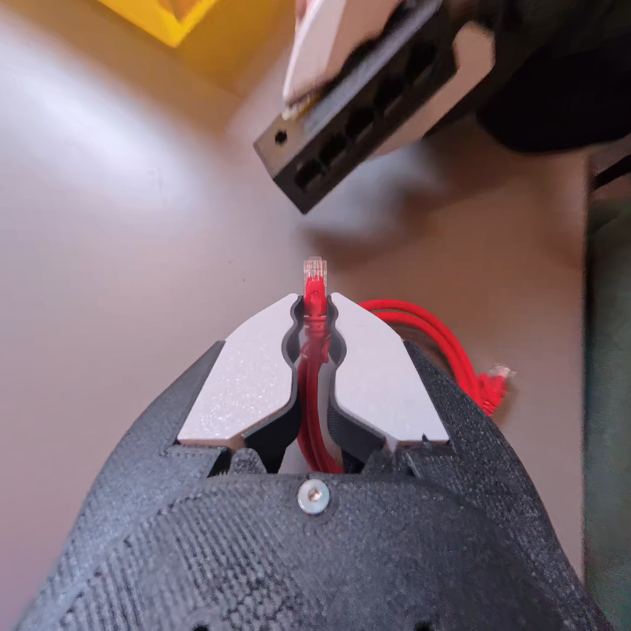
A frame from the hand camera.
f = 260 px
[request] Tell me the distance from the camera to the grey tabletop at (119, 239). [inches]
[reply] 6.3 inches.
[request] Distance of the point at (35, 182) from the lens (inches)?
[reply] 6.2 inches.
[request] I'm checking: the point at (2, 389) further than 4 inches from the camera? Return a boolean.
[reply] True
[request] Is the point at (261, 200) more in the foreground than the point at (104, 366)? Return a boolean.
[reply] False
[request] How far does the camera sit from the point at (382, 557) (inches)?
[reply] 1.7 inches.
